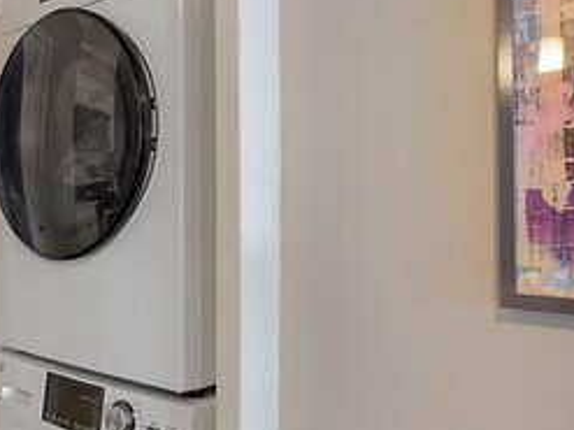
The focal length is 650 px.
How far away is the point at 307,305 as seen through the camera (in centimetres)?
110

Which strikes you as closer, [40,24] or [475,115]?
[475,115]

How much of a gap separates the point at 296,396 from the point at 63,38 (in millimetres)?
807

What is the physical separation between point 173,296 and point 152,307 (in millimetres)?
55

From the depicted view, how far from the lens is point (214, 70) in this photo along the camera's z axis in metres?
1.11

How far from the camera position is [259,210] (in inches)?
42.4

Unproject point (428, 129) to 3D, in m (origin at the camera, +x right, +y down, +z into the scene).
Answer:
(0.19, -0.12, 0.99)

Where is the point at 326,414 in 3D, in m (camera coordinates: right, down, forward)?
(0.05, 0.32, 1.09)

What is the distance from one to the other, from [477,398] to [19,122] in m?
1.00

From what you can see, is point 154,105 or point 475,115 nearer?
point 475,115

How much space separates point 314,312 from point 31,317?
0.64 m

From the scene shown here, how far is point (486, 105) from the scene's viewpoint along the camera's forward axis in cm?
95

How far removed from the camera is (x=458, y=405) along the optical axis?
98 cm

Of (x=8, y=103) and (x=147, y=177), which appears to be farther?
(x=8, y=103)

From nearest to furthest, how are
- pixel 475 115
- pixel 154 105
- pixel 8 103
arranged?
pixel 475 115 < pixel 154 105 < pixel 8 103

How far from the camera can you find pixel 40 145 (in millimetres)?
1282

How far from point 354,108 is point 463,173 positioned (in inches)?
7.6

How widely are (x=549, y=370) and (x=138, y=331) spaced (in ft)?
2.09

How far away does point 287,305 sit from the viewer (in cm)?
112

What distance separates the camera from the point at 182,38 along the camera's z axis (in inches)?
43.4

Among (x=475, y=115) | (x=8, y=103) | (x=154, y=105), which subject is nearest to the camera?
(x=475, y=115)

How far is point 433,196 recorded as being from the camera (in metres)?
0.99

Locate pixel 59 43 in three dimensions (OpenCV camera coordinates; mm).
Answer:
(-463, -349, 1247)
